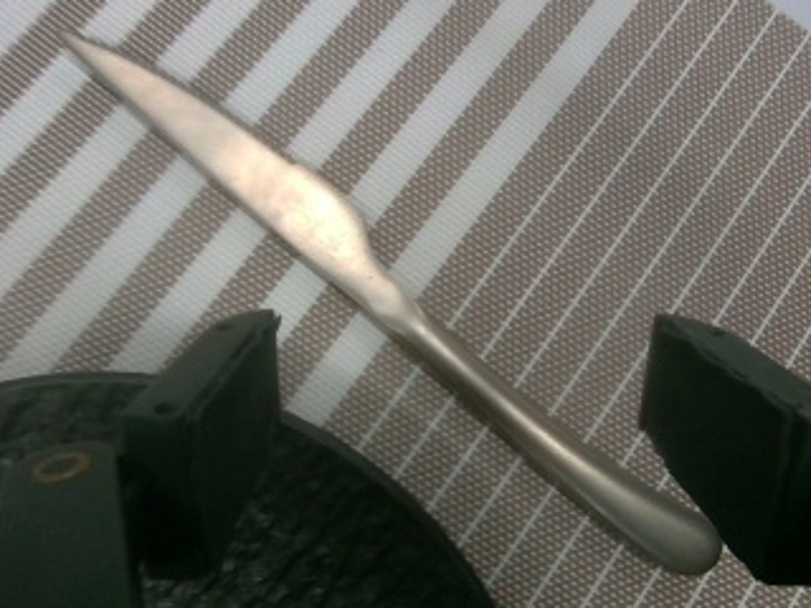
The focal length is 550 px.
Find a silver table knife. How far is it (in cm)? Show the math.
Location: (381, 272)
Edges: (121, 51), (708, 569)
Apparent span = sqrt((708 - 121)^2 + (569 - 51)^2) = 783 px
Physical span ≈ 22.3 cm
Distance = focal length * physical span / apparent span = 550 * 22.3 / 783 = 15.7 cm
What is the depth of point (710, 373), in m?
0.080
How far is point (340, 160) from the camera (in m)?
0.163
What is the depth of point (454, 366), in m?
0.155
